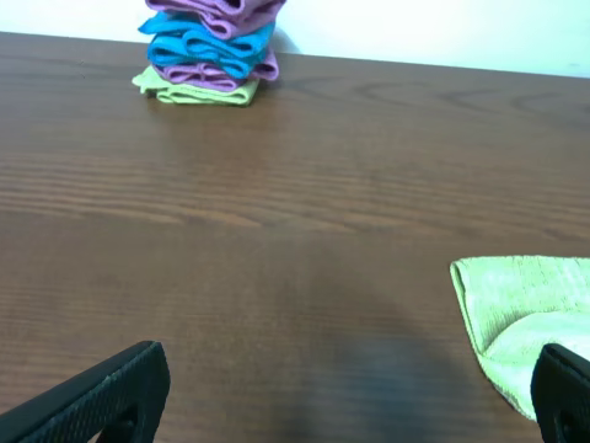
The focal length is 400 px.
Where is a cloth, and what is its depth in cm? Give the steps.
Pixel: (184, 94)
Edges: (132, 81), (252, 95)
Size in the image = sqrt((252 - 132)^2 + (95 - 81)^2) = 121 px
Actual size: about 13.8 cm
Distance = focal length * actual size / size in the image = 400 * 13.8 / 121 = 45.6 cm
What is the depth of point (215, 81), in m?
0.431
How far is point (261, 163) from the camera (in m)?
0.381
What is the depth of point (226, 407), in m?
0.218
